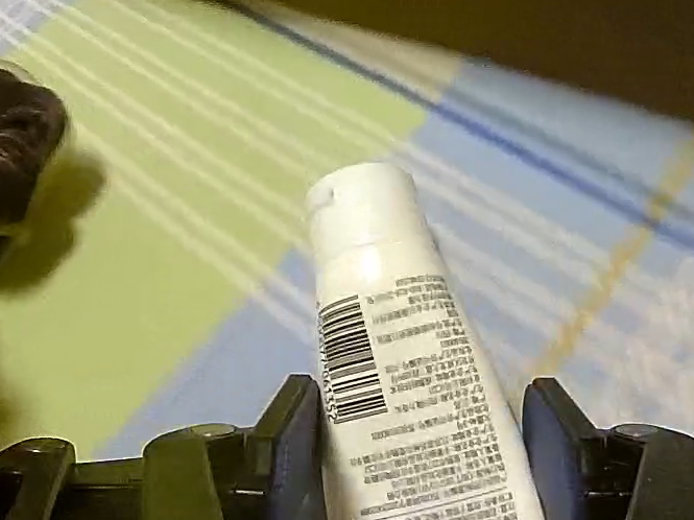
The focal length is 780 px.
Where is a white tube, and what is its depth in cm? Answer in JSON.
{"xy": [432, 503], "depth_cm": 12.1}
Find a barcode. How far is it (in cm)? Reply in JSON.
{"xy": [345, 344], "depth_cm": 13.9}
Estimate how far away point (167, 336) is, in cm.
17.7
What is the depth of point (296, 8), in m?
0.24
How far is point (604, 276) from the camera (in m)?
0.18
